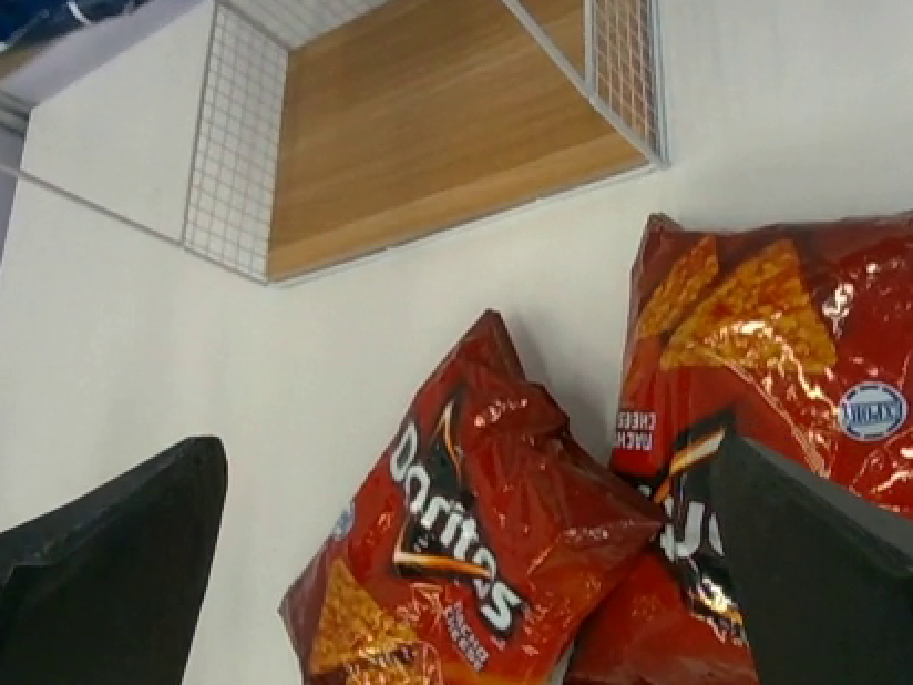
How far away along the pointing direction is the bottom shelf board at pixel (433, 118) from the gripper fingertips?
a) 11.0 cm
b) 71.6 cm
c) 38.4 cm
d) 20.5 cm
c) 38.4 cm
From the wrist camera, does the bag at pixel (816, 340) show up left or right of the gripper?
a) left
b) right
b) right
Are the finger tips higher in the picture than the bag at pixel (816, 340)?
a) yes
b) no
b) no
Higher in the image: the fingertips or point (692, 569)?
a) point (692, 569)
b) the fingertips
b) the fingertips
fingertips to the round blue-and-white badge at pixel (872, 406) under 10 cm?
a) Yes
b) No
b) No
